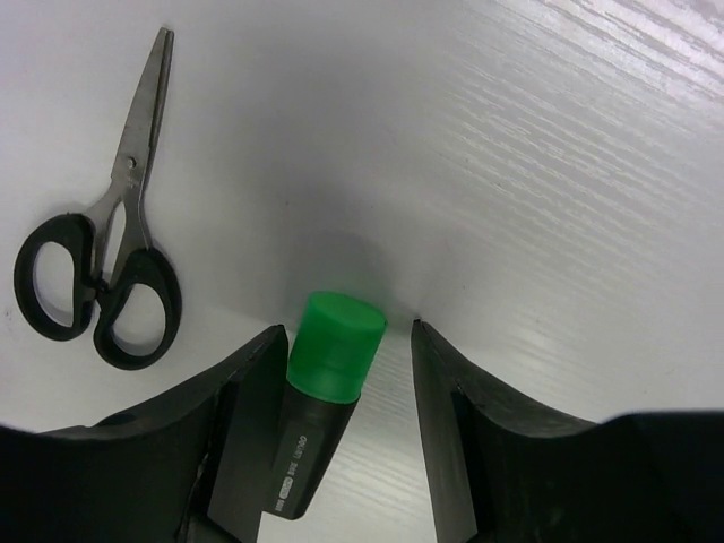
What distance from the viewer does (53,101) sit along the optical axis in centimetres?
13.3

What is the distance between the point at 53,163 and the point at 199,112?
55mm

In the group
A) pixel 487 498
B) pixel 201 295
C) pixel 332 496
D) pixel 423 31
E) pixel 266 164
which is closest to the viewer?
pixel 487 498

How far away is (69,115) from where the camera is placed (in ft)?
0.441

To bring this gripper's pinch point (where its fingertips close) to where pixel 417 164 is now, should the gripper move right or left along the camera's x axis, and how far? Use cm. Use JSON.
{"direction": "right", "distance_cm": 2.0}

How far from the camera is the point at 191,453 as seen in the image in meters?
0.068

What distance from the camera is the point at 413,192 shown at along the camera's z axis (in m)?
0.129

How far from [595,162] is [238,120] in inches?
3.90

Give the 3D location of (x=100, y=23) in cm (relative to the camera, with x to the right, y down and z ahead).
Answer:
(-7.3, -6.9, 12.2)

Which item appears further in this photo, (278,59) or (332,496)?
(332,496)

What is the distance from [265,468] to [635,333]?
0.116m

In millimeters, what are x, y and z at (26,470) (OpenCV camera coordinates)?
(-31, 18, 40)

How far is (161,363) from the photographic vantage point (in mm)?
170

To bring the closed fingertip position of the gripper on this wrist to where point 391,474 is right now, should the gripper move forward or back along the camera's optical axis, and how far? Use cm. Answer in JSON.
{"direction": "forward", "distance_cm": 2.9}

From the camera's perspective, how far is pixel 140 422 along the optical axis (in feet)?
0.229

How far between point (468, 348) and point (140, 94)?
12.7cm

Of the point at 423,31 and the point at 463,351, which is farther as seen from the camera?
the point at 463,351

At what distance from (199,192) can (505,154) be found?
9.1cm

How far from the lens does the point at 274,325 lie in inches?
5.84

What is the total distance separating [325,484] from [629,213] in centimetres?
15.1

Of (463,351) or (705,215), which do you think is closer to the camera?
(705,215)

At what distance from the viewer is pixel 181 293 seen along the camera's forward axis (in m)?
0.155

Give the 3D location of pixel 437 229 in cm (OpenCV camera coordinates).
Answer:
(2.2, -1.4, 13.2)

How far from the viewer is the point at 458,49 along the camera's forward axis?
0.367ft

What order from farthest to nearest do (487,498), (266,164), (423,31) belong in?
(266,164)
(423,31)
(487,498)

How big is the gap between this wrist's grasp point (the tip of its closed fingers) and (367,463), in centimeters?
6.2

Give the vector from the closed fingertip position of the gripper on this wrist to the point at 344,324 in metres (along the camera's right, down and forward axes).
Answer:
(-0.001, -0.005, -0.019)
